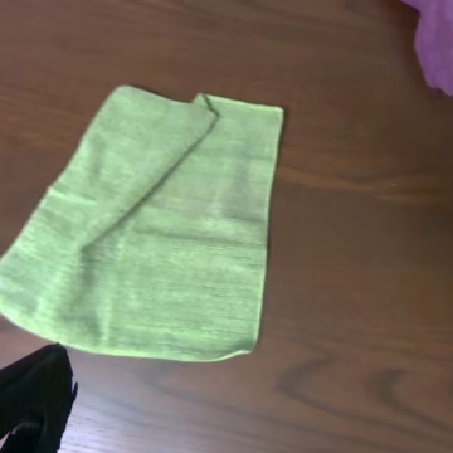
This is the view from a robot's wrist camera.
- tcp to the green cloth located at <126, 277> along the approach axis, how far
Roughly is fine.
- Roughly 30 cm.
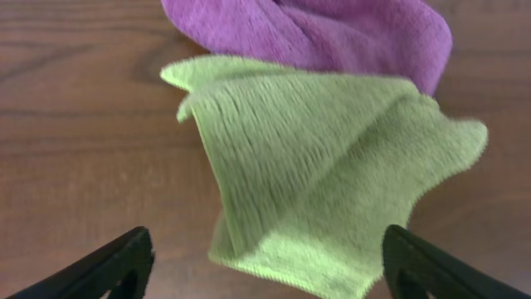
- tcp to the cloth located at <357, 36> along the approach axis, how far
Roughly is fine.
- Roughly 13 cm.
